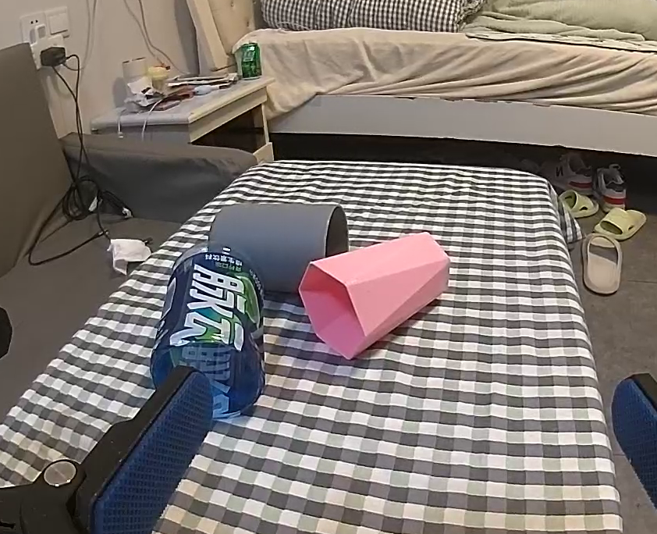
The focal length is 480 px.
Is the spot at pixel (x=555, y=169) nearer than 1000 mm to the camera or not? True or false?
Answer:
false
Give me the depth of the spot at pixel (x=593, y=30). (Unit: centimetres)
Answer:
150.9
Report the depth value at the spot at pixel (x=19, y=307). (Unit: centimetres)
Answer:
75.6
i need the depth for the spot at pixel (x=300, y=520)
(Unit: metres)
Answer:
0.219
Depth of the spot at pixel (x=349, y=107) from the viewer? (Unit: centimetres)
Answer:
151.4
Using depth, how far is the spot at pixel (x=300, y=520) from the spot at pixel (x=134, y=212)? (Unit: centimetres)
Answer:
95.5
